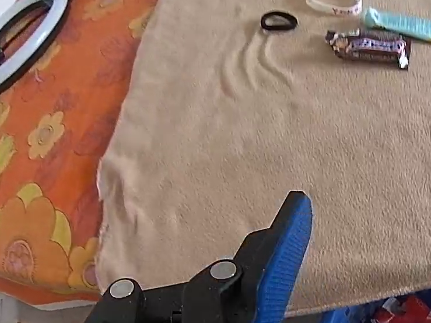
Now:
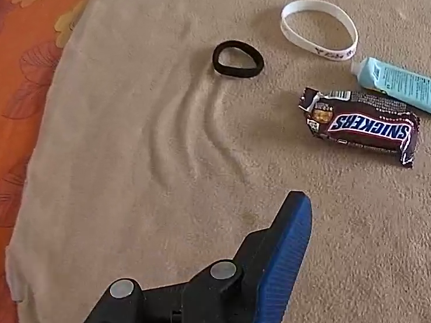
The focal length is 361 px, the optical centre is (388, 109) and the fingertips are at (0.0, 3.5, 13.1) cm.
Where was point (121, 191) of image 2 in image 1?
[199, 106]
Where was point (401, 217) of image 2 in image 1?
[402, 97]
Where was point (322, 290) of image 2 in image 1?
[348, 145]
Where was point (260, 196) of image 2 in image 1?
[302, 94]
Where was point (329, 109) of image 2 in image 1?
[345, 40]
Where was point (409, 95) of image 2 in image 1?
[401, 28]
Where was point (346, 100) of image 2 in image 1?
[357, 35]
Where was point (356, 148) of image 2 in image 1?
[366, 60]
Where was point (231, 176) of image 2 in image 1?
[281, 86]
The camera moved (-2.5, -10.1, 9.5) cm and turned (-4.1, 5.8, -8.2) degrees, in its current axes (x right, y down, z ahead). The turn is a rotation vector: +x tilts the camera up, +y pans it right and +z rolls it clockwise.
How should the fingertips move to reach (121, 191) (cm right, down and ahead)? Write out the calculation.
In image 1: (199, 106)
Lens distortion: too large to triangulate
Depth by eye ≈ 17.6 cm
Right of the camera ≈ -16.8 cm
Down from the camera ≈ 5.1 cm
From the fingertips = (right, down, depth) − fingertips = (-16.8, 5.1, 17.6) − (0.0, 3.5, 13.1) = (-16.8, 1.6, 4.5) cm
Is that point where the fingertips would close? no
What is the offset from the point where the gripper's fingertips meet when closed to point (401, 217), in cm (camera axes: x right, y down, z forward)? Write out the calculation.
In image 1: (402, 97)
Lens distortion: small
Corrected for the turn = (402, 97) rotated by (4.1, -5.8, 8.2) degrees = (369, 71)
Shift in y = 71 − 217 = -146 px
Pixels from centre = 71 − 109 = -38 px
Depth = (focal length × move down − pixels from centre × move ahead) ÷ shift = (361 × (-10.1) − (-38) × 9.5) ÷ (-146) = (-3646.1 − (-361)) ÷ (-146) = -3285.1 ÷ (-146) = 22.5 cm
Right of the camera ≈ 0.8 cm
Down from the camera ≈ 6.9 cm
From the fingertips = (right, down, depth) − fingertips = (0.8, 6.9, 22.5) − (0.0, 3.5, 13.1) = (0.8, 3.4, 9.4) cm
Is that point where the fingertips would close? no
